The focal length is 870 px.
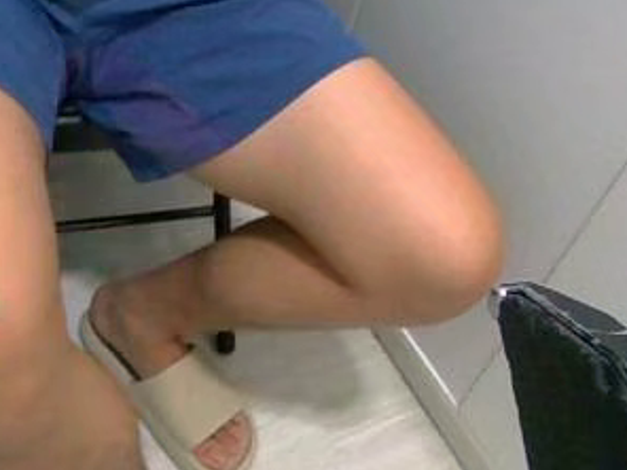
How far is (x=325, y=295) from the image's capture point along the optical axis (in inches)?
28.04

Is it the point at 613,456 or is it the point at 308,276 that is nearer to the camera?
the point at 613,456

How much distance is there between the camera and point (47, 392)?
50.7 cm

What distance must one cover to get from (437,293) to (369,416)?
0.436 metres

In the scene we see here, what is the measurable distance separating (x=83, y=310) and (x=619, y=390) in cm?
102.7

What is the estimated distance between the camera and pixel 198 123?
2.254 feet

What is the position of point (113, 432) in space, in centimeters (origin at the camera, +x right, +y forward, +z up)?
(-13.9, 59.8, -13.7)

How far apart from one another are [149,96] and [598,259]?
40.8cm

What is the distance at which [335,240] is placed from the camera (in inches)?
26.56

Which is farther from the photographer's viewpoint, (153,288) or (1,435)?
(153,288)

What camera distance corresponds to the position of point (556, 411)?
0.326ft

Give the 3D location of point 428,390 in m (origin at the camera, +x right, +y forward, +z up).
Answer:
(0.133, 1.062, -0.182)

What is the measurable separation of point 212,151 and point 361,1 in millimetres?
357

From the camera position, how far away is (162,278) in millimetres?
880

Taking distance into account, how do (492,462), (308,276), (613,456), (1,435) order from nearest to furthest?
1. (613,456)
2. (1,435)
3. (308,276)
4. (492,462)

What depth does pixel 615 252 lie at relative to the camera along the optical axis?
0.768m

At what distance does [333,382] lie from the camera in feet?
3.555

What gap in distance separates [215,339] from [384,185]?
47.0 cm

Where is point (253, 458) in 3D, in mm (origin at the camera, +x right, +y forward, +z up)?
(-67, 964, -244)

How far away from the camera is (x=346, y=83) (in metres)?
0.674

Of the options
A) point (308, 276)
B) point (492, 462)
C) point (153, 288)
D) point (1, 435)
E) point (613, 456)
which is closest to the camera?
point (613, 456)

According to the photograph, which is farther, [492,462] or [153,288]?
[492,462]

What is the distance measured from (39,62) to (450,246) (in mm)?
332
